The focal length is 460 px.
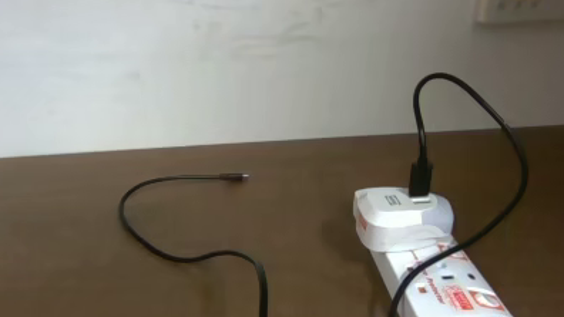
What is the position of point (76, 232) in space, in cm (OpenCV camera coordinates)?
(-20.3, 7.3, 43.1)

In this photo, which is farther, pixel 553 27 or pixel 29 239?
pixel 553 27

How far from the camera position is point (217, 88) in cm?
59.3

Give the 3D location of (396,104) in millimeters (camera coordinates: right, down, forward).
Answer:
(148, -70, 637)

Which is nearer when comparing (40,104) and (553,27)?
(40,104)

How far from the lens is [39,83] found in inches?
21.85

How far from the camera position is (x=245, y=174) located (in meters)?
0.55

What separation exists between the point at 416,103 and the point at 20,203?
1.369 ft

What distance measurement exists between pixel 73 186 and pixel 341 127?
0.35 metres

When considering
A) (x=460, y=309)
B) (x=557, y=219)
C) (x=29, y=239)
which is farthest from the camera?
(x=557, y=219)

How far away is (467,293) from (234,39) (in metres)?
0.39

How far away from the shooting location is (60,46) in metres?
0.54

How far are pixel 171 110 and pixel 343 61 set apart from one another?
8.92 inches

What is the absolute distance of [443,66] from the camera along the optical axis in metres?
0.62

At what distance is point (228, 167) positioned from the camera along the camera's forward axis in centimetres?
56.5

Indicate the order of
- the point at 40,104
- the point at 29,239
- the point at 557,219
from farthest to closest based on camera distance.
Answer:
the point at 40,104 → the point at 557,219 → the point at 29,239

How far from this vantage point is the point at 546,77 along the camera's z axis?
25.63 inches

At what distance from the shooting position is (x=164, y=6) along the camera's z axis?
1.776 ft

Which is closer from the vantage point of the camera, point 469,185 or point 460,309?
point 460,309

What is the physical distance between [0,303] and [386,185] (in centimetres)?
39.8

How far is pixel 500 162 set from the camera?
0.58 metres

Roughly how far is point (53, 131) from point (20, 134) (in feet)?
0.14

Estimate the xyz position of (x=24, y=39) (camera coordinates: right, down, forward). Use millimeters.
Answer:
(-308, -144, 531)
